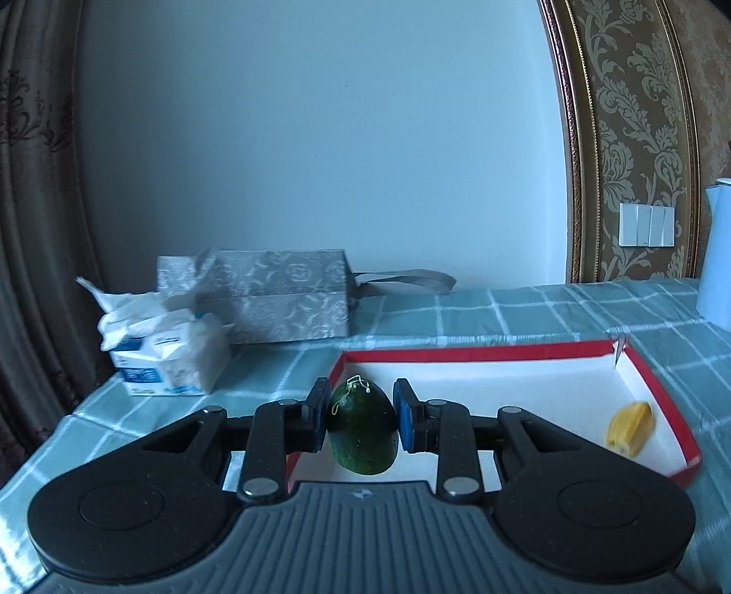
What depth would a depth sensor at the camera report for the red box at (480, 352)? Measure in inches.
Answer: 13.3 in
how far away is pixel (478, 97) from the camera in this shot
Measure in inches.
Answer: 22.5 in
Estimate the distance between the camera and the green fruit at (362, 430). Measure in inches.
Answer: 4.7 in
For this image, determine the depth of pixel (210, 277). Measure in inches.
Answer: 17.6 in
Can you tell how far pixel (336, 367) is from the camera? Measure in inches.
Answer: 13.6 in
